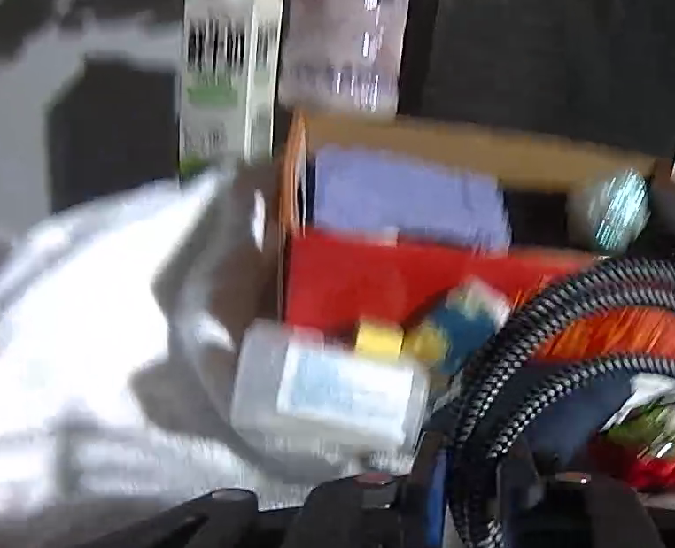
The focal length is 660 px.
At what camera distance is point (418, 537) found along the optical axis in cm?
9.4

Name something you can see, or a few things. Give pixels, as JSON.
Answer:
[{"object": "coiled black braided cable", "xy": [570, 332]}, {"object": "clear plastic box", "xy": [326, 393]}]

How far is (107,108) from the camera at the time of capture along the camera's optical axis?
0.792 m

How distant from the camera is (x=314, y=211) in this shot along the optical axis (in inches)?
17.24

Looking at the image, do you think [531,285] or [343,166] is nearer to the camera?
[531,285]

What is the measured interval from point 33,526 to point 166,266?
20.0cm

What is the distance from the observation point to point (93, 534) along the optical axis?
23.8 cm

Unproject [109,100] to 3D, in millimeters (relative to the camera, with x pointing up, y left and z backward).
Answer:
(215, 296, -788)

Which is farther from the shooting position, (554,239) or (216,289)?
(554,239)

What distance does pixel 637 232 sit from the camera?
0.463m

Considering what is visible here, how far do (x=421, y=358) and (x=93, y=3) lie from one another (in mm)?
666

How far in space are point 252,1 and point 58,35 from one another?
1.231 feet

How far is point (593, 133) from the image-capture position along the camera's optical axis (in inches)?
22.69

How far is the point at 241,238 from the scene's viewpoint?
0.424 metres

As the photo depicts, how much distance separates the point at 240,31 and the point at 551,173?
0.973ft

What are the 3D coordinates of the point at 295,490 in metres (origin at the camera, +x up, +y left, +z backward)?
(-0.085, 0.019, -0.254)

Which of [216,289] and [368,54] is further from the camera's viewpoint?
[368,54]

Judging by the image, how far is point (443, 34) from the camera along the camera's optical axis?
0.573 m
